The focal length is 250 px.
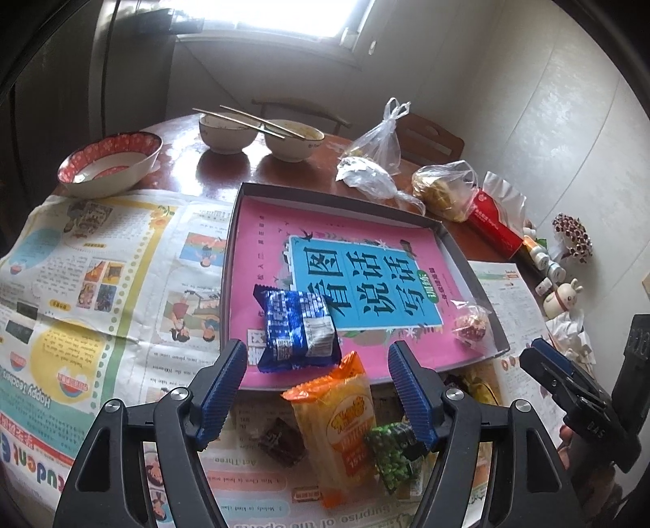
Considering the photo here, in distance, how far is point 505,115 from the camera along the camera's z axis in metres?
0.761

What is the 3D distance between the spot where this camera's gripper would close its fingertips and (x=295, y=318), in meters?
0.056

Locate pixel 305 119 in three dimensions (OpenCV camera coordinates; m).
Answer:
(-0.072, -0.801, 1.082)

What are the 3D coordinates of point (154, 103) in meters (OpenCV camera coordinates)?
(-0.729, -0.768, 0.716)

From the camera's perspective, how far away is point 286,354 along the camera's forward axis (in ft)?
0.538

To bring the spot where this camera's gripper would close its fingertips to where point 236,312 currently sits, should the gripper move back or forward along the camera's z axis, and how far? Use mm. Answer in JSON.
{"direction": "forward", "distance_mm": 64}

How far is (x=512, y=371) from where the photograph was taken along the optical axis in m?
0.262

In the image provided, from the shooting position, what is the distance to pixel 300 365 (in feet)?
0.553

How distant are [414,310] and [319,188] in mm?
252

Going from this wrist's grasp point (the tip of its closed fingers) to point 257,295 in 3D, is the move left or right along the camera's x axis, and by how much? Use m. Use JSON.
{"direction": "left", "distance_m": 0.049}

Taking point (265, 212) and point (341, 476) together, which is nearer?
point (341, 476)

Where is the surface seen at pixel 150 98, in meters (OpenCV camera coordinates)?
(-0.717, -0.763, 0.666)

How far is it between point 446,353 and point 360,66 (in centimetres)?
131.3

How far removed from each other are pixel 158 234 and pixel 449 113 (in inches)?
63.06

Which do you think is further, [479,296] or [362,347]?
[479,296]

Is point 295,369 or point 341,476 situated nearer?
point 341,476

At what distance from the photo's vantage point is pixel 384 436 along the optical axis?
5.05 inches

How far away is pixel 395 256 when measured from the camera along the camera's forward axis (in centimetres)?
31.1

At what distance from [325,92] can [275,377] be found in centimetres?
130.3

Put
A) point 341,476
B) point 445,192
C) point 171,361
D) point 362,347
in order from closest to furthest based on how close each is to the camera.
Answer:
point 341,476 → point 171,361 → point 362,347 → point 445,192

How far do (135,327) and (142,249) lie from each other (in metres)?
0.086

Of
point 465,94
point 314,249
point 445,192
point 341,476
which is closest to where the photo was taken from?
point 341,476

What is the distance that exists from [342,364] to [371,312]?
4.20 inches

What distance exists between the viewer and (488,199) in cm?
47.8

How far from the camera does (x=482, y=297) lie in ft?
0.920

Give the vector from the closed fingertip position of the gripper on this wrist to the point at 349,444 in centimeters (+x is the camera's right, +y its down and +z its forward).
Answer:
(1.7, 6.2, -0.7)

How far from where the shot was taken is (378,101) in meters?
1.058
